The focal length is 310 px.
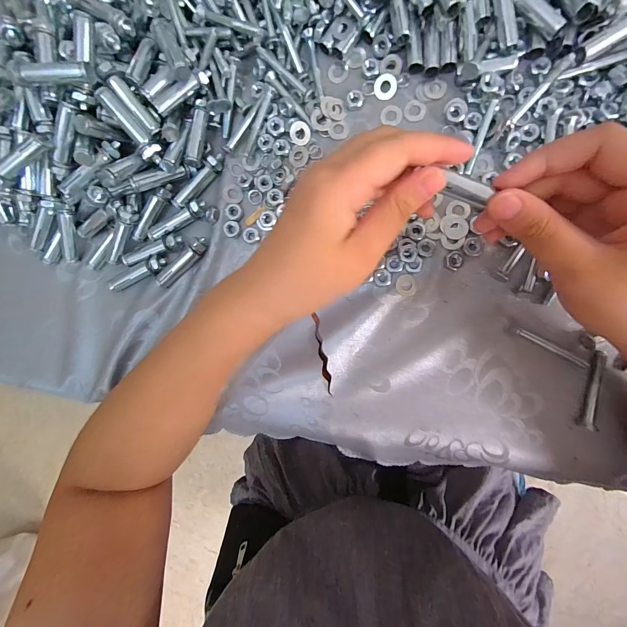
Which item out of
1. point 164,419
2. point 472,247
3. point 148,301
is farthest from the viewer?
point 148,301

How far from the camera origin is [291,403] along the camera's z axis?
0.816 ft

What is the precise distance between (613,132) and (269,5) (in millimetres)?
239

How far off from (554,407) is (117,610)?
315 millimetres

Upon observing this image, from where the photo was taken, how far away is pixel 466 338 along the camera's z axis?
230 millimetres

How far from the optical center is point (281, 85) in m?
0.246

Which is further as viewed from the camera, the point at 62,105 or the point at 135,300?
the point at 135,300

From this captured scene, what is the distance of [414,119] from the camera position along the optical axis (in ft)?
0.779

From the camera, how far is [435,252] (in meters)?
0.235

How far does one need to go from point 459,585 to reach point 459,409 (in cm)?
13.6

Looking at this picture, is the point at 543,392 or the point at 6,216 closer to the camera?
the point at 543,392

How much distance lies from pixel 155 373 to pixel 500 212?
0.221 m

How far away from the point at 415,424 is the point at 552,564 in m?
1.160

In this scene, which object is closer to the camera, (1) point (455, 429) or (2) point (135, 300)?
(1) point (455, 429)

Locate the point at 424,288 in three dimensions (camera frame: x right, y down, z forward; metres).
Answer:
(0.084, -0.019, 0.237)

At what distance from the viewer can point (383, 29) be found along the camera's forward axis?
233mm

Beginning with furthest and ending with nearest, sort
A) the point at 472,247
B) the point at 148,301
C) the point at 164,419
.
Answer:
the point at 148,301
the point at 472,247
the point at 164,419

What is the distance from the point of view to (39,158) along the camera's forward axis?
0.754 ft

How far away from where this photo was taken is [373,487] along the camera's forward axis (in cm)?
37.1

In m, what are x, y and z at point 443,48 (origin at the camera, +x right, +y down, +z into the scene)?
(0.095, -0.193, 0.226)

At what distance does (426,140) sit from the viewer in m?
0.145

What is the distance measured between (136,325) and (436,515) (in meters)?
0.366

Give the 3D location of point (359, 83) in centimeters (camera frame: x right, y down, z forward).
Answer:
(3.6, -18.0, 24.3)
